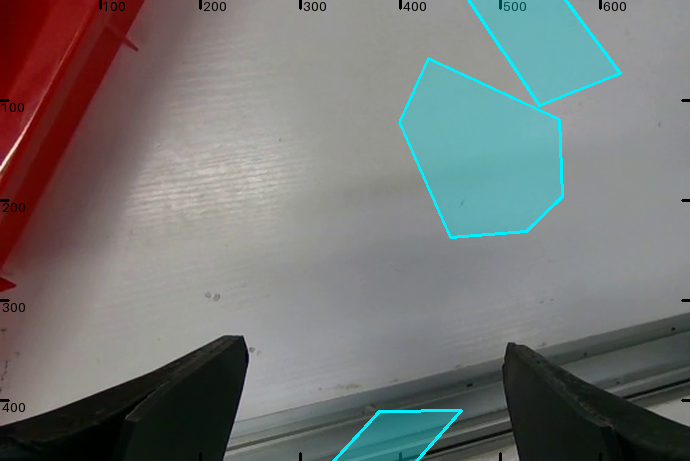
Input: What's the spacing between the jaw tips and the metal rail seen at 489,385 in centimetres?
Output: 20.9
